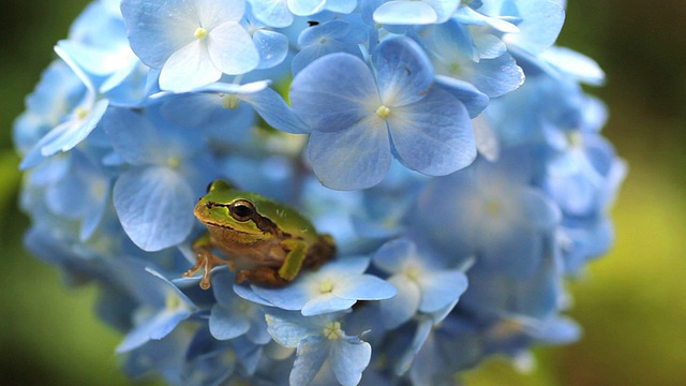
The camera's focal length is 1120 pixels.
- lens-to-green frog distance: 21.7cm.
- depth at the surface at (352, 327): 22.3cm.
- the surface at (523, 303) camera depth: 24.8cm.
- the surface at (437, 202) depth estimate: 23.9cm.
- depth at the surface at (269, 278): 22.0cm.
